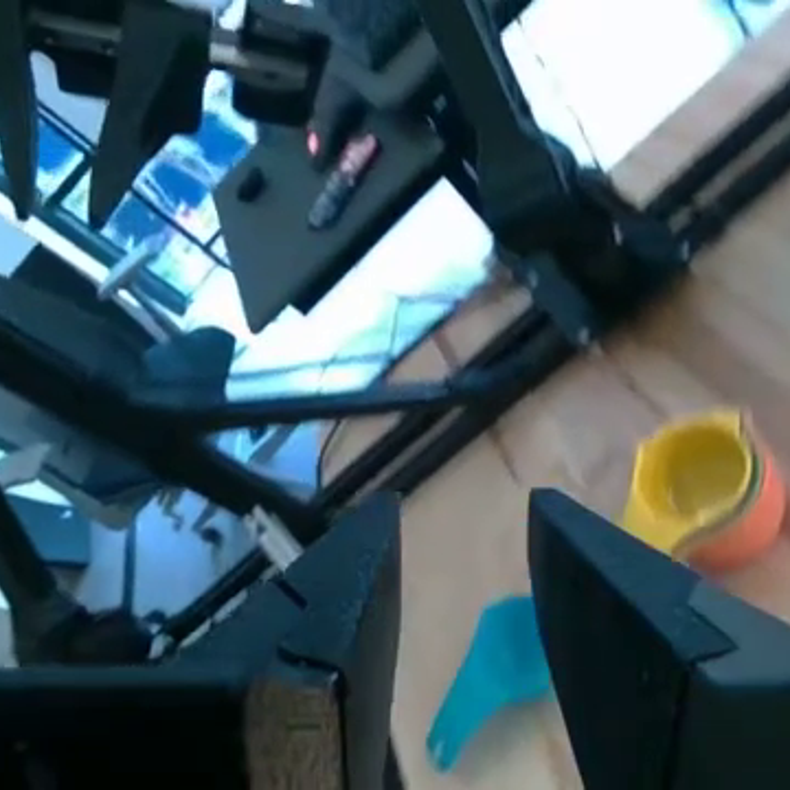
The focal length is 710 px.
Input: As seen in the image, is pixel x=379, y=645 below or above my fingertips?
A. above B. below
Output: B. below
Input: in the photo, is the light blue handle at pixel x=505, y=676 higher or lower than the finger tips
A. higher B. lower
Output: B. lower
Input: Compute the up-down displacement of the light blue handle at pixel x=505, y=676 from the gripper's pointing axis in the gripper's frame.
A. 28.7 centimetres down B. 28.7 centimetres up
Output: A. 28.7 centimetres down
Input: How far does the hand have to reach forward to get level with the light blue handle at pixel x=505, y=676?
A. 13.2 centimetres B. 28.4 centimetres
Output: B. 28.4 centimetres
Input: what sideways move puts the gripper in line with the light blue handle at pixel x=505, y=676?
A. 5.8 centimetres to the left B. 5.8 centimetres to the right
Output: B. 5.8 centimetres to the right
